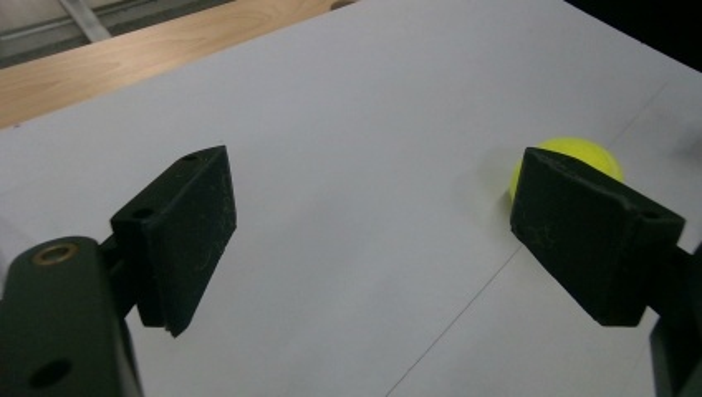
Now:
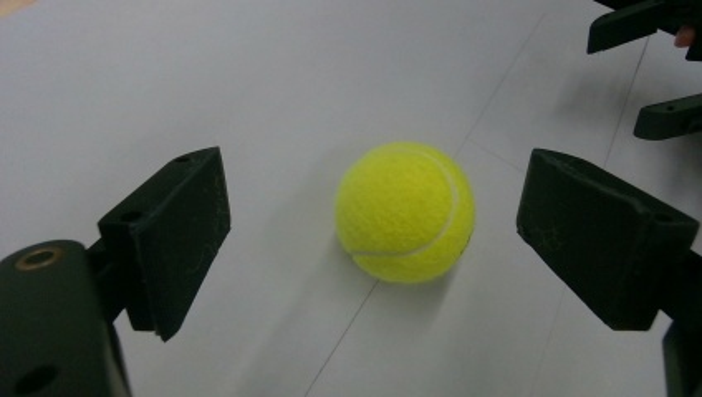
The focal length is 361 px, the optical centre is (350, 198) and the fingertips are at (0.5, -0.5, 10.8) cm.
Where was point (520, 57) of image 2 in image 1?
[644, 111]
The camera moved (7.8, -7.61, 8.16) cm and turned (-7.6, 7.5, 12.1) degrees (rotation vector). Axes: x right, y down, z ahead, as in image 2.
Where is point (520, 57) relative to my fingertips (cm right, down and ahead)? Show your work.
In image 1: (644, 111)
Lens distortion: small
Without the rotation = (644, 111) rotated by (7.6, -7.5, -12.1) degrees = (557, 15)
Parallax in y = 15 - 57 = -42 px
Pixels from centre = 15 - 198 = -183 px
Depth = (focal length * move down - pixels from centre * move ahead) / parallax = (361 * (-7.61) - (-183) * 8.16) / (-42) = (-2747.21 - (-1493.28)) / (-42) = -1253.93 / (-42) = 29.9 cm
Right of the camera ~ 14.3 cm
Down from the camera ~ -11.9 cm
Offset = (right, down, depth) - fingertips = (14.3, -11.9, 29.9) - (0.5, -0.5, 10.8) = (13.8, -11.4, 19.1) cm
If I closed now, would that point be between the fingertips? no
